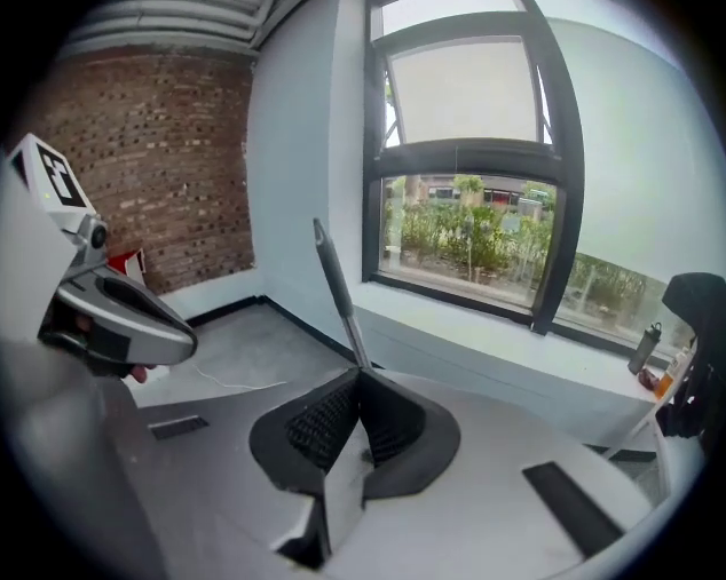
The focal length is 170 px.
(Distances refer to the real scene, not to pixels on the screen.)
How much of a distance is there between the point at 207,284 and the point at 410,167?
1.671 m

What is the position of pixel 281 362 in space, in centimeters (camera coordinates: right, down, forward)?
(-46.8, 41.7, 90.6)

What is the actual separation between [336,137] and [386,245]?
625 millimetres

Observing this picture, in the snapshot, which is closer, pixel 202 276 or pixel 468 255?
pixel 468 255

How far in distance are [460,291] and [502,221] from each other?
0.374 m

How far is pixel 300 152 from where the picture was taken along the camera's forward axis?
0.693 m

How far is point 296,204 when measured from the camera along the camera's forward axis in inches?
32.42

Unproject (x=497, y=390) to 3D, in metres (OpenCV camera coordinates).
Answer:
(0.474, 0.359, 0.477)

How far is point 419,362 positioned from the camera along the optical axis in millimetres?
653

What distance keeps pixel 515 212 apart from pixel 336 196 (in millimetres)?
789

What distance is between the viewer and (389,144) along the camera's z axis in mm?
774

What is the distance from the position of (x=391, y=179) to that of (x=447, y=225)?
40.3 centimetres

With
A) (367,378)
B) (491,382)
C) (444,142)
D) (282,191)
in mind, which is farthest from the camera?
(282,191)

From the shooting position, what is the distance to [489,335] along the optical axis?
0.554 meters

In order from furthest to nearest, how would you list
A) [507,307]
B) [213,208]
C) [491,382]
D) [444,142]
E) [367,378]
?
[213,208], [507,307], [444,142], [491,382], [367,378]

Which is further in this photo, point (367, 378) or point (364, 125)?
point (364, 125)

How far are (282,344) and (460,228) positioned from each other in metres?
1.216

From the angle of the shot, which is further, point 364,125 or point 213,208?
point 213,208

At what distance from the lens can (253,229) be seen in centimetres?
129.8

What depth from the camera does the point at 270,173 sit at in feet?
2.962

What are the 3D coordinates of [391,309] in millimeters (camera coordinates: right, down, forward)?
(121, 84, 745)

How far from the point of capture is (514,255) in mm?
618

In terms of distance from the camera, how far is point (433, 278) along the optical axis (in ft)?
2.925
